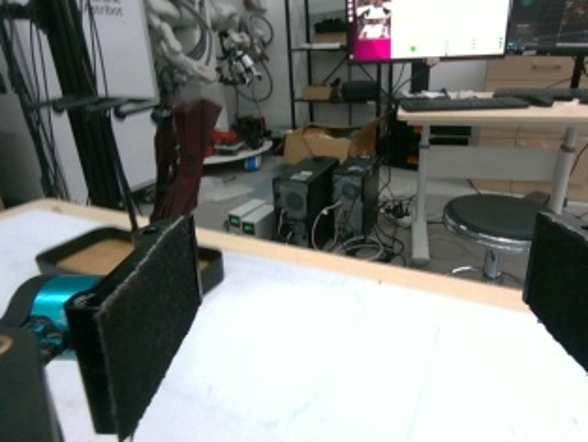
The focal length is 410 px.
Is pixel (510, 187) located more distant from the camera compared to pixel (339, 373)?
1. No
2. Yes
Answer: 2. Yes
Is pixel (495, 232) located more distant from the camera compared to pixel (504, 21)?
1. No
2. Yes
Answer: 1. No
So how far away from us is pixel (70, 397) in this picture?
1. 12 in
2. 6 in
Answer: 1. 12 in
How far does the camera sit from pixel (327, 350)?
1. 23 in
2. 14 in
3. 8 in
4. 38 in
Answer: 2. 14 in
Give an estimate of the distance between pixel (504, 21) and pixel (382, 371).
1. 33 in
2. 125 in
3. 65 in
4. 244 in
Answer: 3. 65 in
Let me know the depth of pixel (382, 371).
1. 21 in
2. 8 in
3. 12 in
4. 5 in
Answer: 3. 12 in
